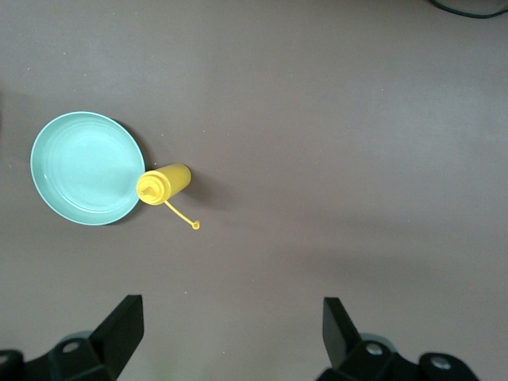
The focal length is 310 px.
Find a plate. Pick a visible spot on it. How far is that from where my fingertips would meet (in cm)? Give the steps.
Where the fingertips would meet: at (235, 303), depth ≈ 16.4 cm
Plate: at (87, 164), depth ≈ 54.5 cm
Forward = object depth - fingertip depth = 54.5 - 16.4 = 38.1 cm
Right of the fingertips ≈ -29.0 cm
Down from the fingertips ≈ -10.8 cm
Straight-line distance = sqrt(forward^2 + right^2 + down^2) = sqrt(38.1^2 + (-29.0)^2 + (-10.8)^2) = 49.1 cm
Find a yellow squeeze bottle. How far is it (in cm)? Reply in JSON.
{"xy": [159, 184], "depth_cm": 40.8}
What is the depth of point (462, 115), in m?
0.53
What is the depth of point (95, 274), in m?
0.59
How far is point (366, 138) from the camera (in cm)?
54.0
